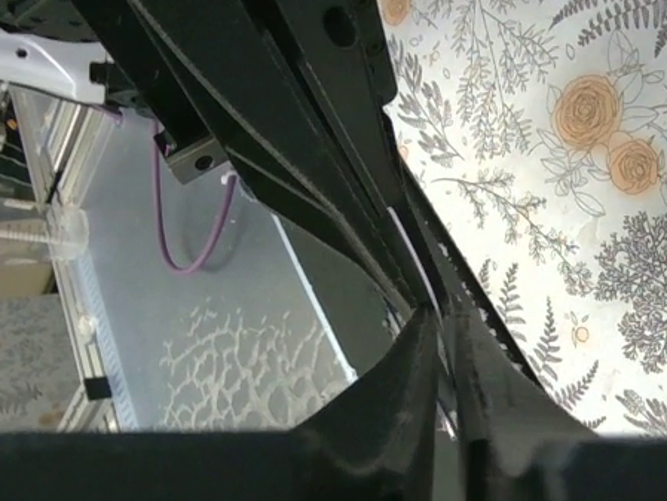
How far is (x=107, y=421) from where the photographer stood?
2.663 ft

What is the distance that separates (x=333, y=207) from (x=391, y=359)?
65 mm

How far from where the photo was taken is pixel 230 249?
596 millimetres

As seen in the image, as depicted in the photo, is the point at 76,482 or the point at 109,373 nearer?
the point at 76,482

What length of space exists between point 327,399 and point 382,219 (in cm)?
34.0

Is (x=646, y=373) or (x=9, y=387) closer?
(x=646, y=373)

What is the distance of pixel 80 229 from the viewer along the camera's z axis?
0.885 metres

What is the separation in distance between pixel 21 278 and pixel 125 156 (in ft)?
6.353

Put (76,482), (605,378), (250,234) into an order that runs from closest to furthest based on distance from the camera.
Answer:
1. (76,482)
2. (605,378)
3. (250,234)

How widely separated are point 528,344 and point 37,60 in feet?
1.041

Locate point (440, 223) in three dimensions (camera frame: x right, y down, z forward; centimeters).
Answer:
(6.8, -1.7, 39.9)

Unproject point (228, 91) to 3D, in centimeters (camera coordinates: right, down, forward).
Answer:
(-2.4, -3.7, 15.5)

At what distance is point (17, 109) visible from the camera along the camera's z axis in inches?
46.08

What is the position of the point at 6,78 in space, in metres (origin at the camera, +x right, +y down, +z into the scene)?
(-0.186, -0.100, 0.408)

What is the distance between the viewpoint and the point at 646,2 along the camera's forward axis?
291 mm

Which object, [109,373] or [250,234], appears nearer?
[250,234]

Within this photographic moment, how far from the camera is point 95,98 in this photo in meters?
0.418

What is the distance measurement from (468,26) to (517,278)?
0.158 meters

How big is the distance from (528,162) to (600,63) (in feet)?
0.217

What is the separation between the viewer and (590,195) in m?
0.315

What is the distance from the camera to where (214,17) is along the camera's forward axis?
14.8 centimetres

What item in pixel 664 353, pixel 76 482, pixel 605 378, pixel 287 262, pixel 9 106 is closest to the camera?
pixel 76 482

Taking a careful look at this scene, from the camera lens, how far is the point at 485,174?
0.371 m
